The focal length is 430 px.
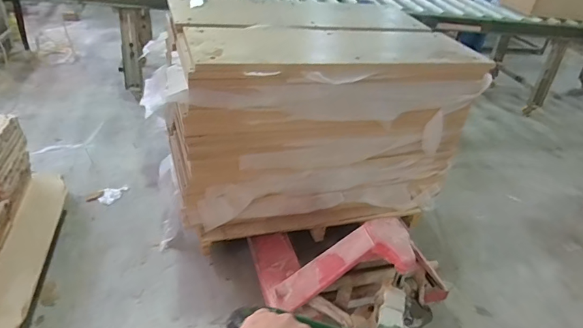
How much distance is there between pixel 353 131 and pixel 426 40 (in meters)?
0.533

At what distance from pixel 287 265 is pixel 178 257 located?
0.442m

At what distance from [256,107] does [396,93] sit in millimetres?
532

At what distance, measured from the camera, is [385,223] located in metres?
1.341

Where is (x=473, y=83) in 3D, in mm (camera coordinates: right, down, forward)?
(724, -319, 1697)

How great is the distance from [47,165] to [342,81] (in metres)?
1.620

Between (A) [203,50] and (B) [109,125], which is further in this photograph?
(B) [109,125]

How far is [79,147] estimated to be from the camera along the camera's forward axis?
7.709ft

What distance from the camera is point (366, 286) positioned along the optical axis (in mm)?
1543

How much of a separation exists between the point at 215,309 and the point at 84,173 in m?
1.075

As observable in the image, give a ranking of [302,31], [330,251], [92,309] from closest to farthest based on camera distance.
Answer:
[330,251]
[92,309]
[302,31]

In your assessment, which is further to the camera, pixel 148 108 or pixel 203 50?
pixel 148 108

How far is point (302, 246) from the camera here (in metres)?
1.825

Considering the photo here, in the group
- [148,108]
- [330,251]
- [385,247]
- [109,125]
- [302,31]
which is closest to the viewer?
[385,247]

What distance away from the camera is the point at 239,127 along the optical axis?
1507 millimetres

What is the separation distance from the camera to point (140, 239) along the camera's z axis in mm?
1831

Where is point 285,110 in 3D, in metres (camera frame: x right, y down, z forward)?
(-0.020, -0.193, 1.531)

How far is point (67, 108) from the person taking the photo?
8.222 feet

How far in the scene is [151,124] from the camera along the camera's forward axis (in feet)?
8.507

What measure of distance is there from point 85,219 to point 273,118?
1009 mm

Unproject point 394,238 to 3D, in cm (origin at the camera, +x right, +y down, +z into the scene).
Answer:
(31.2, 22.4, 129.8)

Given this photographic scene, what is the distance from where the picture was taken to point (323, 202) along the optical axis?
1799mm

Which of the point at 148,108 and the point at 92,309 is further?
the point at 148,108
